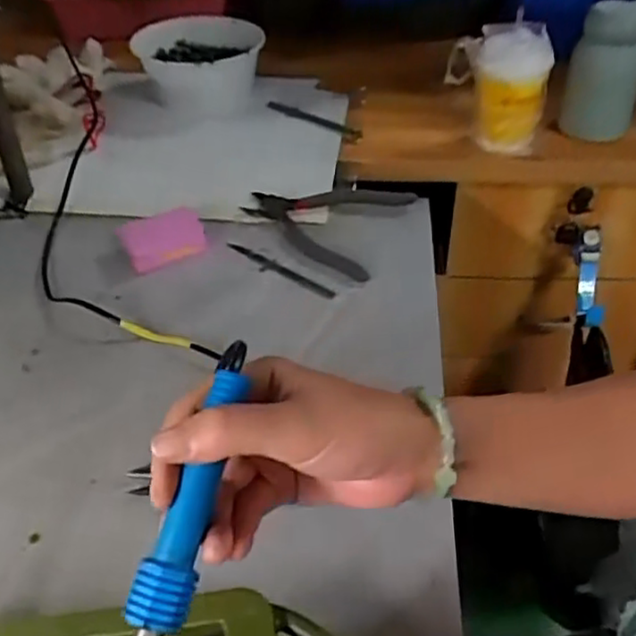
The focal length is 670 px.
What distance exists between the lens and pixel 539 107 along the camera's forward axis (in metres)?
0.75

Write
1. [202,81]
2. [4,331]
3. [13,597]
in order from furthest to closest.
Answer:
[202,81] → [4,331] → [13,597]

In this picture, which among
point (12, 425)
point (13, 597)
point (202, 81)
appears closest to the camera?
point (13, 597)

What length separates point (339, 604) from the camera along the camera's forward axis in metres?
0.41

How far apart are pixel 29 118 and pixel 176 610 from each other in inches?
30.59

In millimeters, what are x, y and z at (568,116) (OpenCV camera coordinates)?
(288, -232, 772)

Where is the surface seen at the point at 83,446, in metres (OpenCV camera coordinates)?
(-0.176, 0.096, 0.505)

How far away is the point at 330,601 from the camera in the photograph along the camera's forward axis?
0.41m

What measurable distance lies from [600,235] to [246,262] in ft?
1.44

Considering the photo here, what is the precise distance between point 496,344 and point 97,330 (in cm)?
60.0

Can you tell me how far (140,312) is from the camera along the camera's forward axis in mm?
618

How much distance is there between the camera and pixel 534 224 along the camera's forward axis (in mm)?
852

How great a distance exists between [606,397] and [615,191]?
49.2cm

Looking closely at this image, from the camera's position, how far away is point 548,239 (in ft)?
2.78

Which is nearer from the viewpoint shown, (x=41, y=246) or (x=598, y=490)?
(x=598, y=490)

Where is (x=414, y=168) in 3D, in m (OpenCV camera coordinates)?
(0.115, -0.177, 0.796)

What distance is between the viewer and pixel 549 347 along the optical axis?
1.00 meters

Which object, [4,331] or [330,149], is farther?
[330,149]

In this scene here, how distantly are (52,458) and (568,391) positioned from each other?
14.43 inches

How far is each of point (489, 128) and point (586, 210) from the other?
150mm

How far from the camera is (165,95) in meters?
0.98

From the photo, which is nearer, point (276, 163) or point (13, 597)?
point (13, 597)

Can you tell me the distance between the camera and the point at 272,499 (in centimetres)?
33.1
